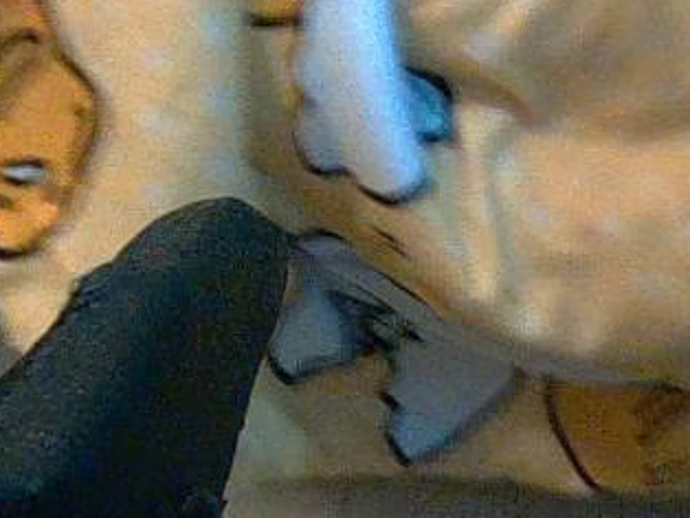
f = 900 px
Distance of the surface at column 433, row 7 from the lens? In centimetres, please. Number only. 34.0
Where along the depth axis is the surface at column 348, row 290, counting from the camera? In centimetres, please. Number only. 48.5
Between the surface at column 653, row 185 and the surface at column 20, row 380, how far is it? In centimetres, please. Number only. 32.1
depth from camera for the surface at column 653, row 185
In centimetres, please. Number only. 35.2
Looking at this photo, what's the depth of the surface at column 20, row 380? In centimetres, please. Number only. 7.0
How far into the scene is the surface at column 205, row 16, counting from the camera? In centimetres, please. Number only. 34.7
